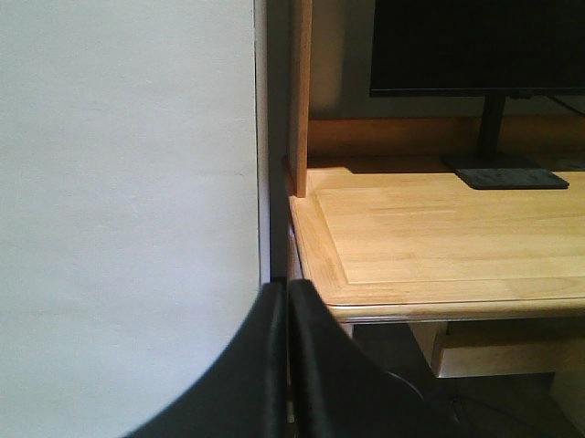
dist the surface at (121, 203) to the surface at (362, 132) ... 50 cm
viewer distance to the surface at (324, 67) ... 98 cm
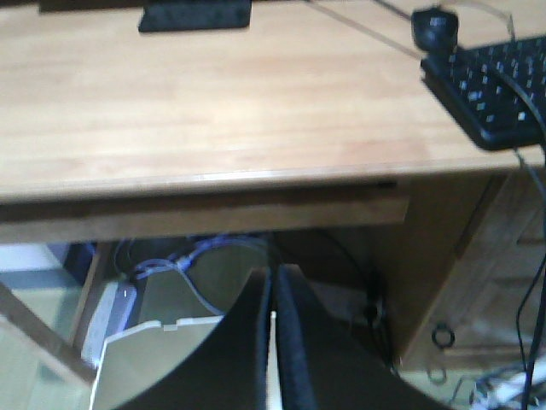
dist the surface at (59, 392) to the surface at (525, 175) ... 111 cm
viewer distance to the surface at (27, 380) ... 106 cm
